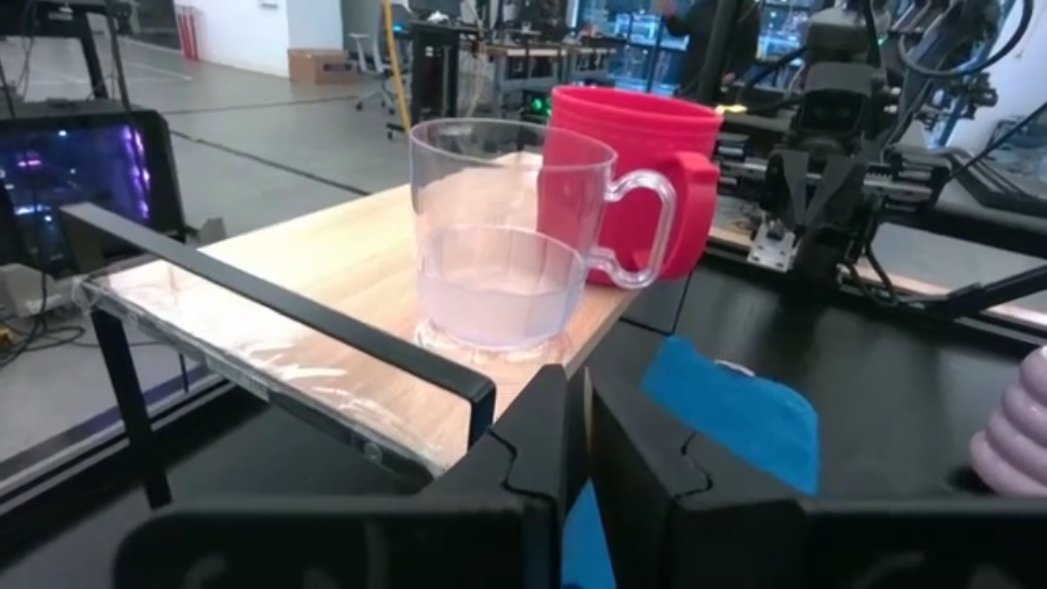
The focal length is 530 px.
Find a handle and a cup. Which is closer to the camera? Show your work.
Handle: pixel (642, 179), depth ~ 18.7 cm
Cup: pixel (517, 190), depth ~ 16.3 cm
Depths: 16.3 < 18.7
Answer: cup
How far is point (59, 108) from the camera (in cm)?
171.0
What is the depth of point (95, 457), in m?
0.308
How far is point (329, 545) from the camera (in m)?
0.036
